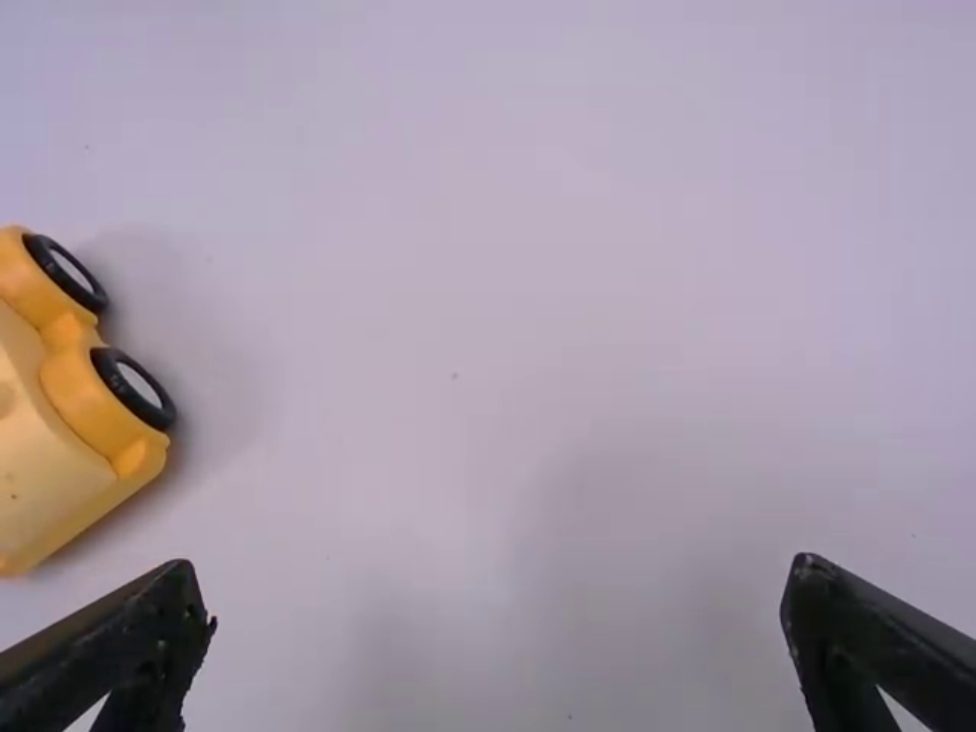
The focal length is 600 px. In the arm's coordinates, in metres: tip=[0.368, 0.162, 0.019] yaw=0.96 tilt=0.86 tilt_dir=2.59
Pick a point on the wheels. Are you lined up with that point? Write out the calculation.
Wheels: at (134, 391)
Where the gripper would land if it went straight down: (512, 604)
Gap right in the picture: about -0.095 m
Gap up in the picture: about 0.052 m
Picture right, in the arm's axes = (cos(yaw), sin(yaw)) = (cos(0.96), sin(0.96)) = (0.574, 0.819)
Picture up, in the arm's axes = (-sin(yaw), cos(yaw)) = (-0.819, 0.574)
Move = gap right * picture right + gap up * picture up = -0.095 * (0.574, 0.819) + 0.052 * (-0.819, 0.574) = (-0.097, -0.048) m
Target = tip + move = (0.368, 0.162) + (-0.097, -0.048) = (0.271, 0.114) m
Length of the move = sqrt((-0.097)^2 + (-0.048)^2) = 0.108 m
Lined up (within 0.02 m)? 0.108 >= 0.02, so no
